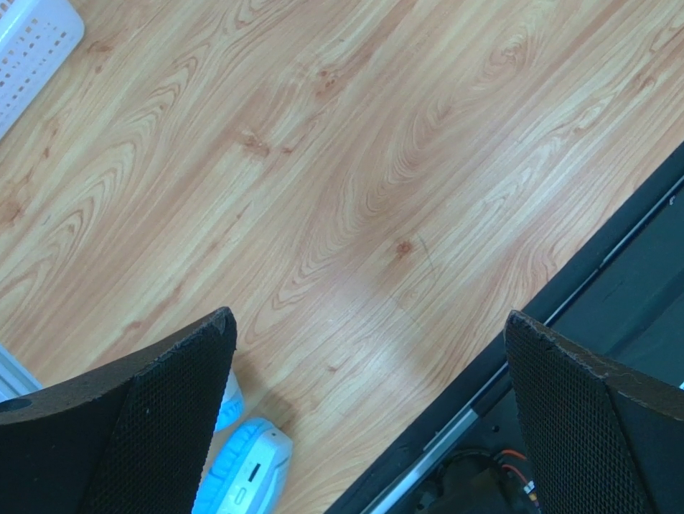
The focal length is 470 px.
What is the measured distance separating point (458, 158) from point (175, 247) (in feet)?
0.920

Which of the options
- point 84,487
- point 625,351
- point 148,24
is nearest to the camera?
point 84,487

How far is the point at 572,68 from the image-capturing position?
400 millimetres

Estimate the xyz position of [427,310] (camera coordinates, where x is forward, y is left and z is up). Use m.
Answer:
(0.425, -0.079, -0.050)

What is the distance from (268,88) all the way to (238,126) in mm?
45

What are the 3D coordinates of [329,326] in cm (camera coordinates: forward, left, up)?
(43.8, 1.1, -6.5)

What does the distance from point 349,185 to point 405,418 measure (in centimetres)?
22.3

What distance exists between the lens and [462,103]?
0.415m

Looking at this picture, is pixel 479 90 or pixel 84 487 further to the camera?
pixel 479 90

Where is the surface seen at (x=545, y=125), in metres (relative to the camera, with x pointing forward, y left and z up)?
(0.405, -0.182, 0.117)

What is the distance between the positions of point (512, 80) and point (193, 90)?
29.7cm

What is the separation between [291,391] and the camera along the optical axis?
44.5 centimetres

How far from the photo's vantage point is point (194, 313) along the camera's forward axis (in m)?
0.457

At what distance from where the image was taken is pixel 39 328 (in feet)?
1.576

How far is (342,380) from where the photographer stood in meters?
0.438

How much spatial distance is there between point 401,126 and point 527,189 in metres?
0.127

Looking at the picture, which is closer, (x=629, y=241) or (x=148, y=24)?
(x=629, y=241)

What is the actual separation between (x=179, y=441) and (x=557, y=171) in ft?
1.290

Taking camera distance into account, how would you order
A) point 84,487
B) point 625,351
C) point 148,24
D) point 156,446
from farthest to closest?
point 148,24 > point 625,351 > point 156,446 > point 84,487

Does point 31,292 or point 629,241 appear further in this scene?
point 31,292

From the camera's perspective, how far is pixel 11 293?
0.483m

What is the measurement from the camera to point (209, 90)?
449 mm

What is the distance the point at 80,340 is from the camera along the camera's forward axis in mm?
474
